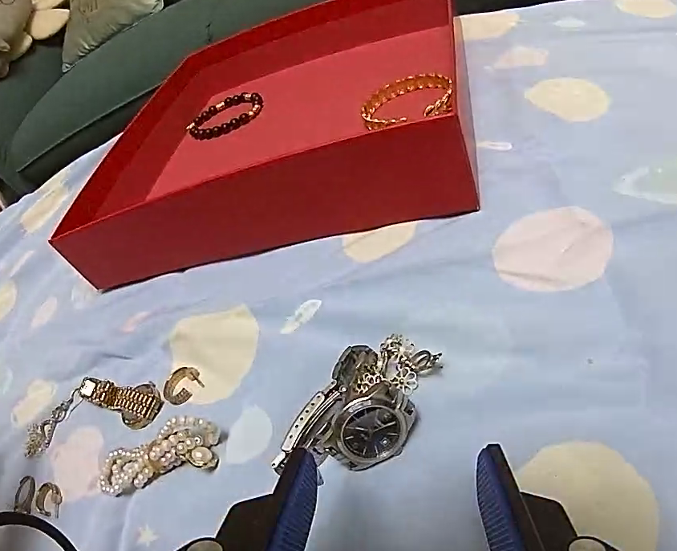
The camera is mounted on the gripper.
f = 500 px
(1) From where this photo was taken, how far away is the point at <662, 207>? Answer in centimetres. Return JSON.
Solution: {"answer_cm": 16.9}
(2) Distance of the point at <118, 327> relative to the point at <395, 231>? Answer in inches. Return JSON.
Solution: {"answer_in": 6.4}
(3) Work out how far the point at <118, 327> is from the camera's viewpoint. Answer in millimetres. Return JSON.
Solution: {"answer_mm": 260}
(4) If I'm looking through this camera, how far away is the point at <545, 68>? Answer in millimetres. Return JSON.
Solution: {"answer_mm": 265}
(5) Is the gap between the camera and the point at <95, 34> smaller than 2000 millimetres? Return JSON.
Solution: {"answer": true}
